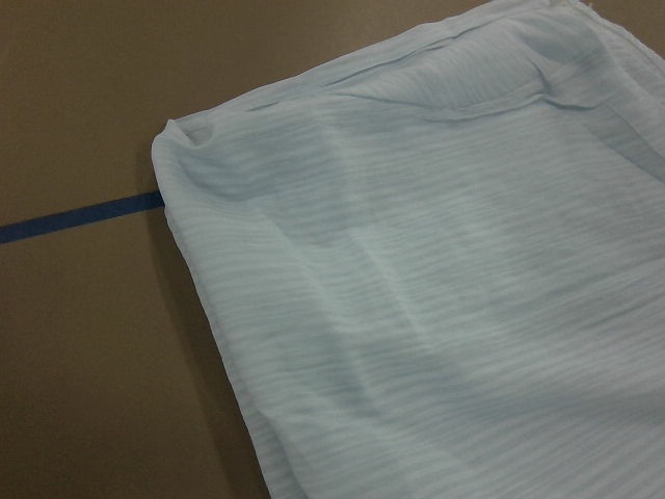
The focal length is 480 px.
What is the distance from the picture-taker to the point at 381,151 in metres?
0.282

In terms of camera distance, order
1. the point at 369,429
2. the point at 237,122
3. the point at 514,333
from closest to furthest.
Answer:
the point at 369,429
the point at 514,333
the point at 237,122

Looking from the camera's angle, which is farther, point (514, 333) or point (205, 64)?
point (205, 64)

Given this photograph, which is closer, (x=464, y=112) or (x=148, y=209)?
(x=148, y=209)

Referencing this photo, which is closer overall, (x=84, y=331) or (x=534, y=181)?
(x=84, y=331)

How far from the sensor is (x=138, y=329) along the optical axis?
24.3 centimetres

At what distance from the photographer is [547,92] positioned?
30.7cm

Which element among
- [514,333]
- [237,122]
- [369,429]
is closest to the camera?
[369,429]

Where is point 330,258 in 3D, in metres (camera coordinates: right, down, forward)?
(-0.001, 0.003, 0.256)

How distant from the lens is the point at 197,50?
30.2cm

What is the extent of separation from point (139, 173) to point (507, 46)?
24.6cm

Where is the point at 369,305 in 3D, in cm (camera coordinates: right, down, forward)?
(1.9, 2.7, 25.0)

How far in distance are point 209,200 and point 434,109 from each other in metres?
0.146

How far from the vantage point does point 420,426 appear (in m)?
0.233

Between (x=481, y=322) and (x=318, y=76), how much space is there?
177mm

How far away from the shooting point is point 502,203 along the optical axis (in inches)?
10.91

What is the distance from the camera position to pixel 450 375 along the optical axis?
0.243m

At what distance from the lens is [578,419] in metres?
0.243

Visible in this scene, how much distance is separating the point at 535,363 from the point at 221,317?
0.529ft

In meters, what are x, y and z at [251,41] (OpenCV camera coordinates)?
(-0.052, -0.135, 0.308)

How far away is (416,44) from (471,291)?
16.8 centimetres

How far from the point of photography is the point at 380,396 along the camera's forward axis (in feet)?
0.774

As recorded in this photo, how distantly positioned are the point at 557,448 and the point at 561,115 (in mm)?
195
